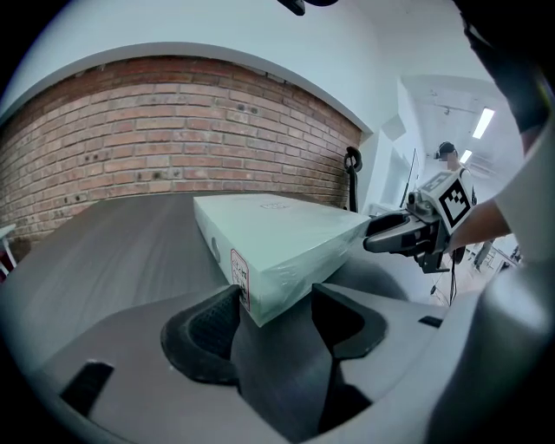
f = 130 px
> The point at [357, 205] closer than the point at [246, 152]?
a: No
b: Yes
a
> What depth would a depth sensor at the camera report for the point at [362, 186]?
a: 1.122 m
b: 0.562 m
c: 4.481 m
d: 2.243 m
a
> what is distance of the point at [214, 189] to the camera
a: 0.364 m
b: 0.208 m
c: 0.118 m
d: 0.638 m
d
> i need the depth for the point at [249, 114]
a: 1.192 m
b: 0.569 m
b
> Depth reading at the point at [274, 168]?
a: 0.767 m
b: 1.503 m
a
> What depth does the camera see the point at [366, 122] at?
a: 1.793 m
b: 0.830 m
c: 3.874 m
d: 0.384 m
b
